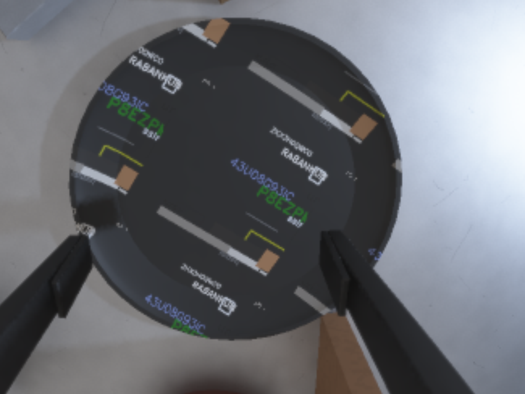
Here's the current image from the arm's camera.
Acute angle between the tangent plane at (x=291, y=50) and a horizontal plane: 26 degrees
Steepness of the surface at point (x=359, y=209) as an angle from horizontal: 21 degrees
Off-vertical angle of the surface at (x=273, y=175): 90 degrees
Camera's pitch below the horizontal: 73 degrees
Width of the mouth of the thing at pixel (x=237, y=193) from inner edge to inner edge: 6 in
